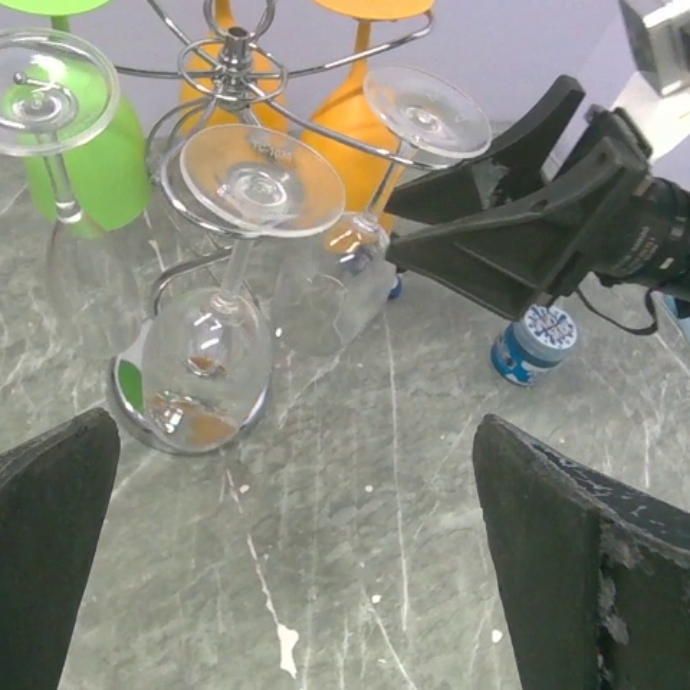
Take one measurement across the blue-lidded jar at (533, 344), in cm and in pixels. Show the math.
True size ≈ 9.0 cm
Edges: (500, 373), (568, 315)
Size in the image = √((568 − 500)² + (373 − 315)²) = 89 px
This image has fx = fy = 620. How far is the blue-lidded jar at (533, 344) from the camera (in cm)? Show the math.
Distance from the camera = focal length × true size / size in the image = 620 × 9.0 / 89 = 62.7 cm
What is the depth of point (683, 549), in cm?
7.1
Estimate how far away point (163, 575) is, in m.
0.478
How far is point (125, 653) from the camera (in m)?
0.444
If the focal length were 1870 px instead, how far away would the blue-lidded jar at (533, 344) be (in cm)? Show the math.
Distance from the camera = focal length × true size / size in the image = 1870 × 9.0 / 89 = 189.1 cm
